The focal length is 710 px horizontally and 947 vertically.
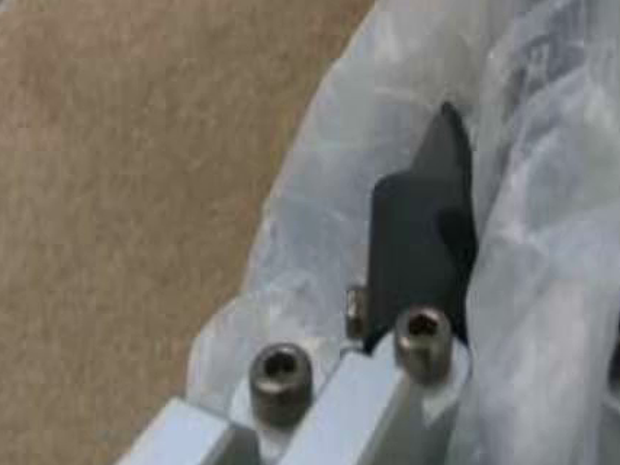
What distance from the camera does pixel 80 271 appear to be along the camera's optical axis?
466 millimetres

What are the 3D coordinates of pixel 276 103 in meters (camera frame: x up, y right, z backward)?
(0.063, -0.020, -0.467)

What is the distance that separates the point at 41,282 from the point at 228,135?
0.438ft

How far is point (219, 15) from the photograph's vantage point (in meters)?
0.490

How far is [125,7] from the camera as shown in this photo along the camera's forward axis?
0.504 meters

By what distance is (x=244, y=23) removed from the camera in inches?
19.09

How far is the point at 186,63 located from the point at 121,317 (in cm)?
13.2

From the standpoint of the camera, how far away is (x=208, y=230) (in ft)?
1.499

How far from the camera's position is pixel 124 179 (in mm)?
475

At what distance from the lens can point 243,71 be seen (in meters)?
0.477

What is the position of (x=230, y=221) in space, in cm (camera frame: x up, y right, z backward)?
(0.6, -4.8, -45.6)

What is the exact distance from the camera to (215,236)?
455 millimetres

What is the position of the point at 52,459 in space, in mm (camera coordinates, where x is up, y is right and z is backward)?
(-99, -147, -443)

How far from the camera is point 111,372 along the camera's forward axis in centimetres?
44.9
